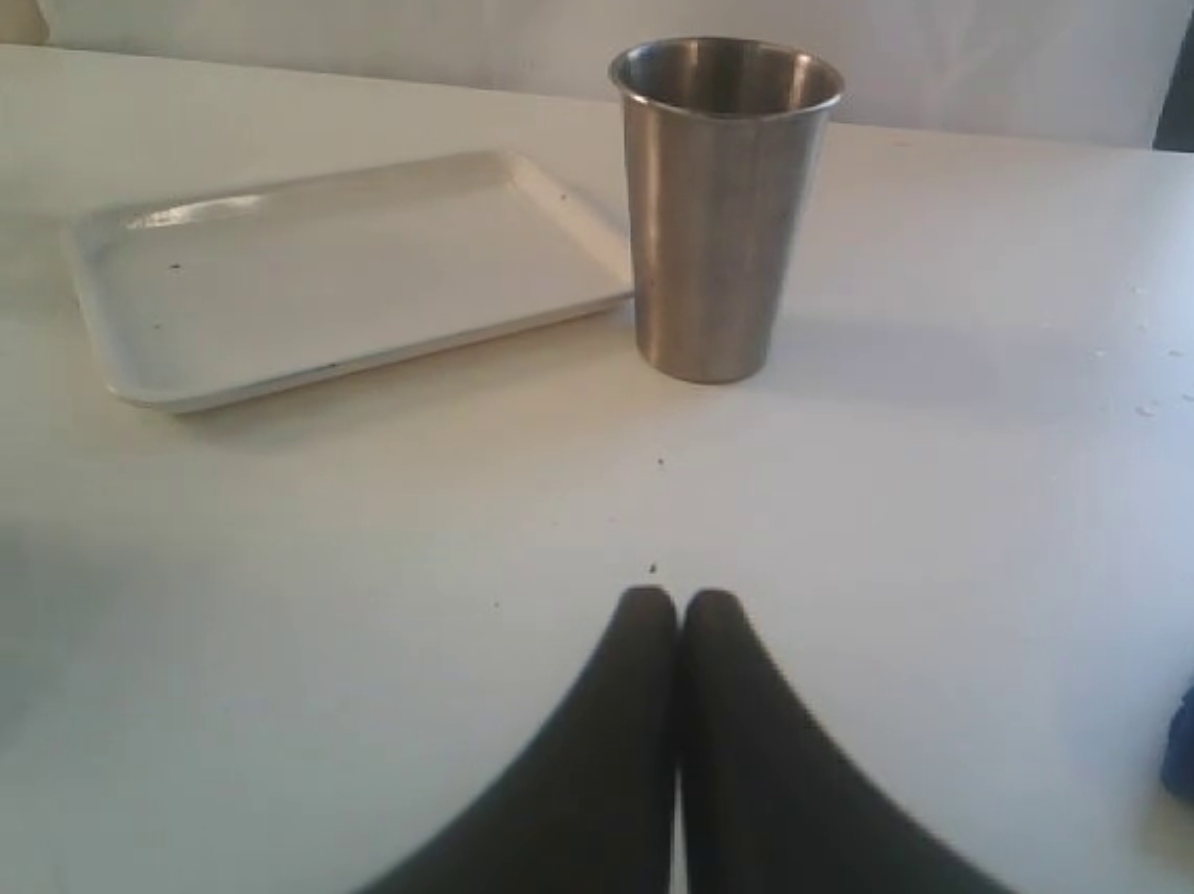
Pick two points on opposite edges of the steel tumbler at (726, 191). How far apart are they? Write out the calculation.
Actual span ≈ 14.2 cm
Edges: (726, 38), (726, 382)
Span in the image = 382 − 38 = 344 px
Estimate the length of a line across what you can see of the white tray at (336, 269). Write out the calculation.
Actual span ≈ 24.9 cm
Edges: (85, 320), (614, 232)
Span in the image = √((614 − 85)² + (320 − 232)²) = 536 px
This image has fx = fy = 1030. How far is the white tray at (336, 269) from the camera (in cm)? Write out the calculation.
Depth = focal length × actual span ÷ span in the image = 1030 × 24.9 ÷ 536 = 47.8 cm
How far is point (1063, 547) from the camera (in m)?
0.380
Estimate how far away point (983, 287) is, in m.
0.542
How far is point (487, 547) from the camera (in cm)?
36.8
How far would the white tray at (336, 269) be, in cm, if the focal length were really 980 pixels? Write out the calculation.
Depth = focal length × actual span ÷ span in the image = 980 × 24.9 ÷ 536 = 45.5 cm
